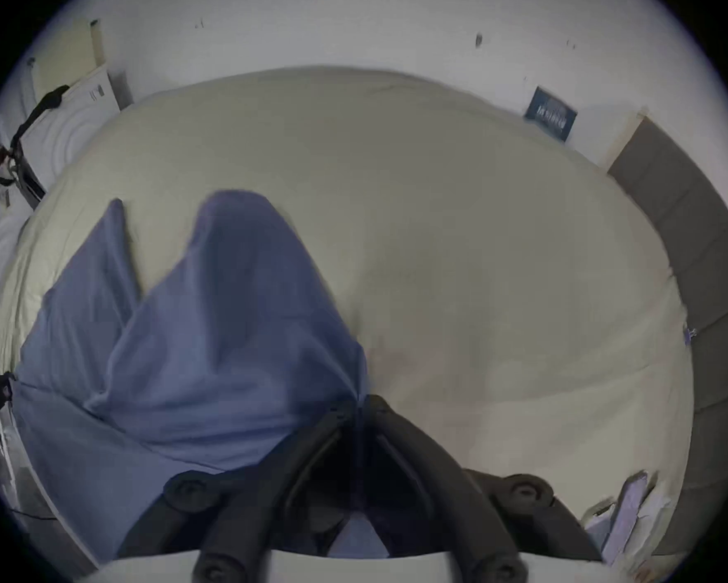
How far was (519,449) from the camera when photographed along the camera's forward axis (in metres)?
0.11

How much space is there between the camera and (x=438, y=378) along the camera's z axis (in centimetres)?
12.9

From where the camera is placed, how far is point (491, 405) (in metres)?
0.12

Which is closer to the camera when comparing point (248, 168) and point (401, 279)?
point (401, 279)

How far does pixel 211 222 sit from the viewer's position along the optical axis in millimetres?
156

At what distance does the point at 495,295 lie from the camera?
157 mm

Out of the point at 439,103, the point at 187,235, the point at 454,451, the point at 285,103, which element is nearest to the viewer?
the point at 454,451

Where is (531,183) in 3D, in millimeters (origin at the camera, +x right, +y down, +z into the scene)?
(221, -144, 239)

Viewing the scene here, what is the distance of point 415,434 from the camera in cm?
7.2

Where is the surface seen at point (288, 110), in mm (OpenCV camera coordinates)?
(-114, -275, 274)

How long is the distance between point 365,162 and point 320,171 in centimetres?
4.7

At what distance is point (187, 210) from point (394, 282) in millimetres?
196

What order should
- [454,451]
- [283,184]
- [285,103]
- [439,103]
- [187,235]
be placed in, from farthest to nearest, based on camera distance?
[439,103]
[285,103]
[283,184]
[187,235]
[454,451]

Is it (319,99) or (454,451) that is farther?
(319,99)

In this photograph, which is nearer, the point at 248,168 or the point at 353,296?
the point at 353,296

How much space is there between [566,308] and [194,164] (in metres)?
0.41

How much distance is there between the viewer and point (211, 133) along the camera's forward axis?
237 mm

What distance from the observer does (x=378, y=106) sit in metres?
0.30

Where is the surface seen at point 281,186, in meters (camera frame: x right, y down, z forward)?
(-0.073, -0.094, 0.187)

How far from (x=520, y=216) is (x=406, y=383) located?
205 mm

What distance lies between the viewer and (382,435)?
7.5 centimetres

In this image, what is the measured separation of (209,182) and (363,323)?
0.21 m

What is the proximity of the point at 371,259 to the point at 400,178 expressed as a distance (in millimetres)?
98
